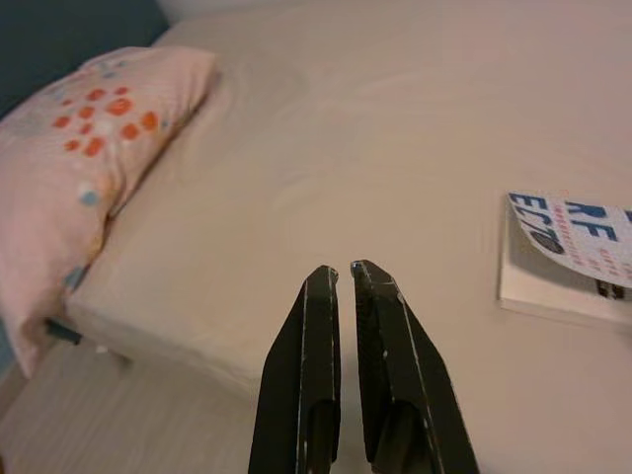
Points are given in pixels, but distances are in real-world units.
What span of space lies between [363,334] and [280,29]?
954 mm

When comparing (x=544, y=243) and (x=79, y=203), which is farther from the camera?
(x=79, y=203)

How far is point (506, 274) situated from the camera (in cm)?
43.3

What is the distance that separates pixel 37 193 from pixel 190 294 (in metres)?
0.307

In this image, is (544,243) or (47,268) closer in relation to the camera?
(544,243)

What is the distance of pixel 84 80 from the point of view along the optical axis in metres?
0.762

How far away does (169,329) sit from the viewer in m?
0.532

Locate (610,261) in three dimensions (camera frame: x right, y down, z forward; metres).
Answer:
(0.289, 0.026, 0.393)

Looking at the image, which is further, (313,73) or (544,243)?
(313,73)

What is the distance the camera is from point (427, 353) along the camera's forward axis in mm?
73

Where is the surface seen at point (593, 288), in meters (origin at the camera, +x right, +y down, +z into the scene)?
(0.285, 0.056, 0.412)

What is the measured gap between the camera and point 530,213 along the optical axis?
0.449 m

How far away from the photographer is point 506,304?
41.7 cm

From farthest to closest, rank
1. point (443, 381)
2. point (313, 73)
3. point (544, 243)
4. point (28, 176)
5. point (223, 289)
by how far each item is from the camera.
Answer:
1. point (313, 73)
2. point (28, 176)
3. point (223, 289)
4. point (544, 243)
5. point (443, 381)

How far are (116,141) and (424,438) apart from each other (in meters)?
0.745

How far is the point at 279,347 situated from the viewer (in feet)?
0.263

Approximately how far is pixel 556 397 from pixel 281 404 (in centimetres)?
39.1

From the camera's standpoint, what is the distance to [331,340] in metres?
0.076

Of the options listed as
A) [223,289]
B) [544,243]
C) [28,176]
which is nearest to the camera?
[544,243]

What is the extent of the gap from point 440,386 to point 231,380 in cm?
46.1

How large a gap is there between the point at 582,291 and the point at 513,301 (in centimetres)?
7.1

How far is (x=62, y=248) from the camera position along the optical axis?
61.5cm

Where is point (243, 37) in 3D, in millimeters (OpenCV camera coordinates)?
(-176, -462, 931)
